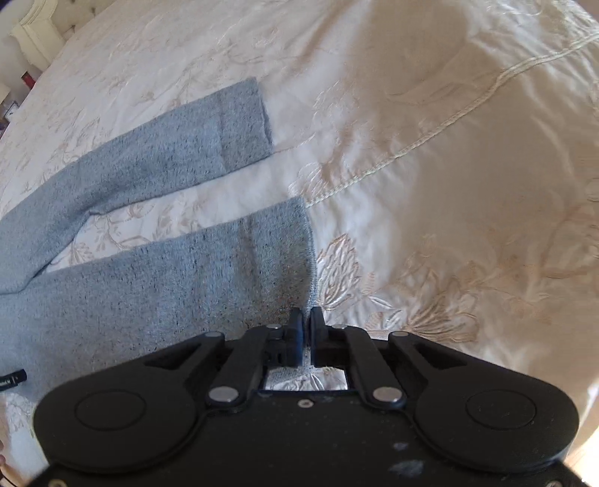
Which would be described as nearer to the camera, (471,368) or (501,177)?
(471,368)

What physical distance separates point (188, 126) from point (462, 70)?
11.51 inches

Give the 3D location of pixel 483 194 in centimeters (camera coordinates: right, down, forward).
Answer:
(13.0, -4.0, 17.2)

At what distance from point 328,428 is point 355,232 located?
165 millimetres

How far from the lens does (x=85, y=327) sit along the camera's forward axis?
0.21 metres

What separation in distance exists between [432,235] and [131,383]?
196 millimetres

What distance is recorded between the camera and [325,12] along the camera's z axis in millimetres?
309

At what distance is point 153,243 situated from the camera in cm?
23.5

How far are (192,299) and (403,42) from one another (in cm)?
33.4

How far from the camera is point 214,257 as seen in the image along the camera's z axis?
20.7 cm

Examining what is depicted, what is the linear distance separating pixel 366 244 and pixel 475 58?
20.4 cm

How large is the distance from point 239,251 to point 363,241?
9.2 cm

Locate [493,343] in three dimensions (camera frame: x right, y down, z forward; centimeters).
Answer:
(12.8, 6.4, 15.2)

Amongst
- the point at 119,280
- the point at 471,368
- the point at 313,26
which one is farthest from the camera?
the point at 313,26

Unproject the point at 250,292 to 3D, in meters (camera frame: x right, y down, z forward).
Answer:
(-0.040, 0.030, 0.191)

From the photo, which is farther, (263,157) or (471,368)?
(263,157)

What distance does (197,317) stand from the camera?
19.3 centimetres

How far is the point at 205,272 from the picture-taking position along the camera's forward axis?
20.4 cm

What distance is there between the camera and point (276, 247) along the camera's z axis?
202mm

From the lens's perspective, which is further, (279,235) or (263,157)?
(263,157)

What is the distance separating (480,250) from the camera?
0.17m

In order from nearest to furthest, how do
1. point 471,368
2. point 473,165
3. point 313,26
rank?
point 471,368 < point 473,165 < point 313,26

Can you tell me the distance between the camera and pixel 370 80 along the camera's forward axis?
0.25m
